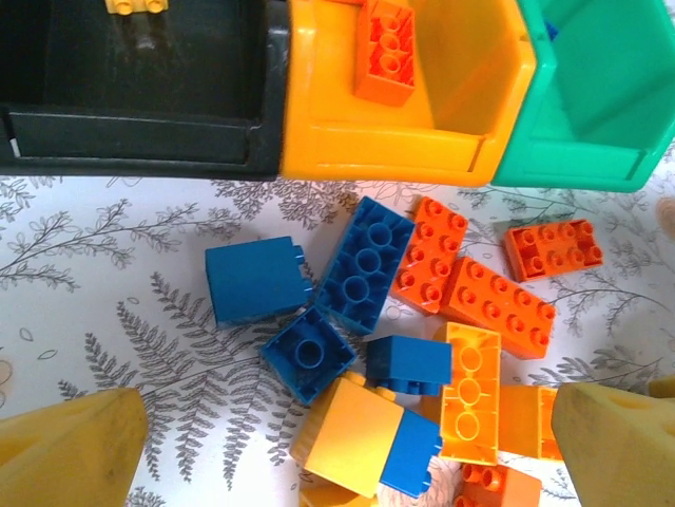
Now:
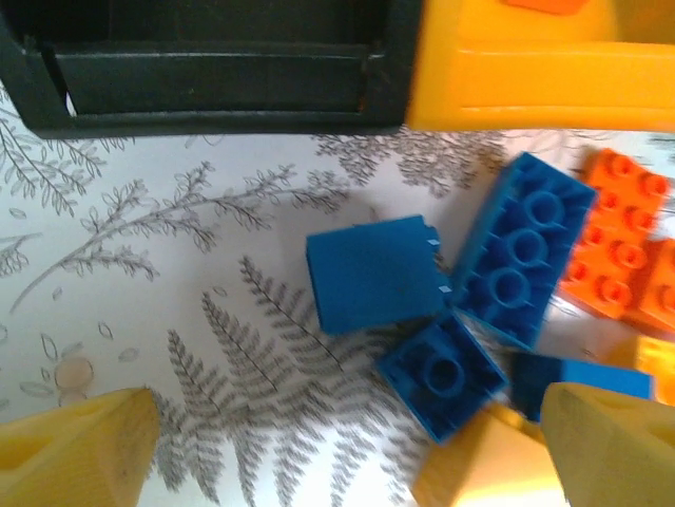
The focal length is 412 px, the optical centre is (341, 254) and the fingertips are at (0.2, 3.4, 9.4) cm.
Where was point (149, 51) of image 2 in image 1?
[86, 114]
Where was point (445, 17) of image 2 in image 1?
[300, 105]
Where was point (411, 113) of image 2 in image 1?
[283, 166]
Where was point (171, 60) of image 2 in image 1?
[103, 121]
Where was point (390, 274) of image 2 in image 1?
[267, 277]
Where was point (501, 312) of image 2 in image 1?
[351, 307]
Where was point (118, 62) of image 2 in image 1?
[61, 120]
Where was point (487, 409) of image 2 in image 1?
[340, 374]
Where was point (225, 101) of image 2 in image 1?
[144, 153]
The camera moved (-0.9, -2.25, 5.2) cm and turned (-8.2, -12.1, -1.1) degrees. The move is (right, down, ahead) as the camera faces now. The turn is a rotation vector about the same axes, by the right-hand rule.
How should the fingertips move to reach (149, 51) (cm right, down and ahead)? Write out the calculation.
Same point in image 1: (86, 114)
Lens distortion: small
Without the rotation = (86, 114) rotated by (8.2, 12.1, 1.1) degrees = (186, 59)
Disparity in x = 186 - 149 = 37 px
Pixels from centre = 186 - 341 = -155 px
Depth = (focal length * move right - pixels from centre * move ahead) / disparity = (412 * (-0.9) - (-155) * 5.2) / 37 = (-370.8 - (-806)) / 37 = 435.2 / 37 = 11.8 cm
Right of the camera = (x - centre x) * depth / focal length = (149 - 341) * 11.8 / 412 = -5.5 cm
Down from the camera = (y - centre y) * depth / focal length = (51 - 254) * 11.8 / 412 = -5.8 cm
From the fingertips = (right, down, depth) - fingertips = (-5.5, -5.8, 11.8) - (0.2, 3.4, 9.4) = (-5.7, -9.2, 2.4) cm
Between the fingers? no
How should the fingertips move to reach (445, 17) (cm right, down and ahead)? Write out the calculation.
Same point in image 1: (300, 105)
Lens distortion: small
Without the rotation = (300, 105) rotated by (8.2, 12.1, 1.1) degrees = (391, 34)
Disparity in x = 391 - 445 = -54 px
Pixels from centre = 391 - 341 = 50 px
Depth = (focal length * move right - pixels from centre * move ahead) / disparity = (412 * (-0.9) - 50 * 5.2) / (-54) = (-370.8 - 260) / (-54) = -630.8 / (-54) = 11.7 cm
Right of the camera = (x - centre x) * depth / focal length = (445 - 341) * 11.7 / 412 = 3.0 cm
Down from the camera = (y - centre y) * depth / focal length = (17 - 254) * 11.7 / 412 = -6.7 cm
From the fingertips = (right, down, depth) - fingertips = (3.0, -6.7, 11.7) - (0.2, 3.4, 9.4) = (2.8, -10.1, 2.3) cm
Between the fingers? no
